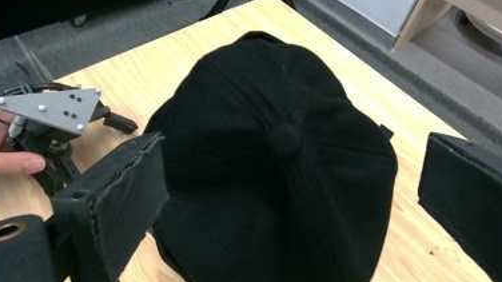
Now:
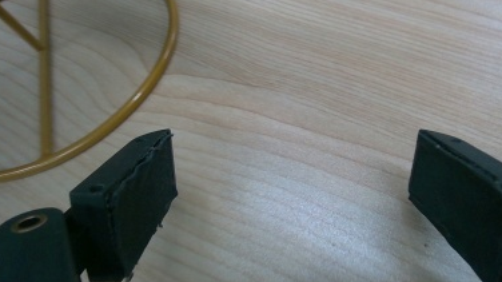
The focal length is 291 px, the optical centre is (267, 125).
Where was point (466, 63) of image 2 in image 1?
out of view
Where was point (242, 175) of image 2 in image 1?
out of view
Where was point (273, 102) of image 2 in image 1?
out of view
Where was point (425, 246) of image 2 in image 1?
out of view
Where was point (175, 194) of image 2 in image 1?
on the gripper
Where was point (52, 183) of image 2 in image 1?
out of view
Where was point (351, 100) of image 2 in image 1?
out of view
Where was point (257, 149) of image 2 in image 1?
out of view
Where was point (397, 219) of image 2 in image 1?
out of view
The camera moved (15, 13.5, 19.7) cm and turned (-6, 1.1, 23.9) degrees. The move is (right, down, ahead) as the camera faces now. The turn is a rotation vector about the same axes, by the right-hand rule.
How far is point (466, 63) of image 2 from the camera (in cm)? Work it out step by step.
Match in image 1: out of view, so can't triangulate
Depth by eye ≈ 13.1 cm
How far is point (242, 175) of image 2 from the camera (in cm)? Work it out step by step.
Match in image 1: out of view, so can't triangulate
Depth by eye ≈ 11.7 cm
